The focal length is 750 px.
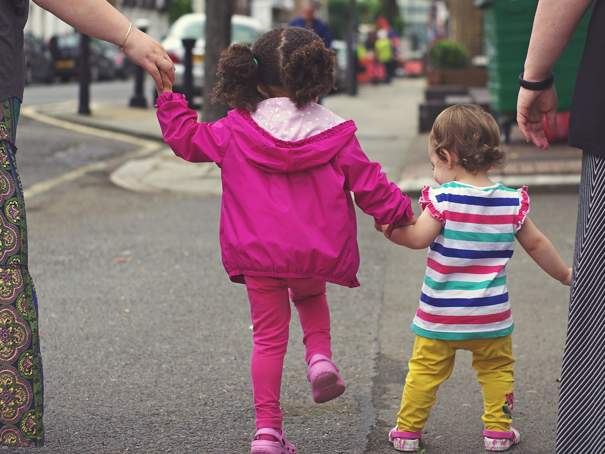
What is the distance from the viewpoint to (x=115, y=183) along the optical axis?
792 centimetres

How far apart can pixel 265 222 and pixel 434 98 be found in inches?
477

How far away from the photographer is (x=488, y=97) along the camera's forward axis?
36.6 ft

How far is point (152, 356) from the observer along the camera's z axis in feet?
11.1

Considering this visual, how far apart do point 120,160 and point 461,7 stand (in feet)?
49.7

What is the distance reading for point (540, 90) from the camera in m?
2.24

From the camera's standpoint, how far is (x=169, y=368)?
3.26 metres

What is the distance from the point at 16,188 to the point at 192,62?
9051 millimetres

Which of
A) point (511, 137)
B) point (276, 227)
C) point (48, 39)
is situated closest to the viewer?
point (276, 227)

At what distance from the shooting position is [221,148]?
2.38 meters

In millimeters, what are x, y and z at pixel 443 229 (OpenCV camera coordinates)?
(449, 7, 2398)

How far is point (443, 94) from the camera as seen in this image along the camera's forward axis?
13.8m

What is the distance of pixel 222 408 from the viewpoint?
112 inches

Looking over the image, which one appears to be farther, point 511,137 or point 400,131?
point 400,131

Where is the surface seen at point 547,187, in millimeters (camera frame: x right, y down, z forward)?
(2263, -366, 6956)

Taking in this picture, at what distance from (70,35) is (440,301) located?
26.8 m

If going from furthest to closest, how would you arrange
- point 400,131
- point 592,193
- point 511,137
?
point 400,131 > point 511,137 > point 592,193

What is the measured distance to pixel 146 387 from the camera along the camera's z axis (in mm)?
3047

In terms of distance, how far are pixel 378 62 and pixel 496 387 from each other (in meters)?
30.1

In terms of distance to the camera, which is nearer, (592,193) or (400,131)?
(592,193)

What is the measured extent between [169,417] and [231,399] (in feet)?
0.90

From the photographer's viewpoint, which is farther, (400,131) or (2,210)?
(400,131)

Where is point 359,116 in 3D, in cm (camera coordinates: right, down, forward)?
(117, -228, 1546)
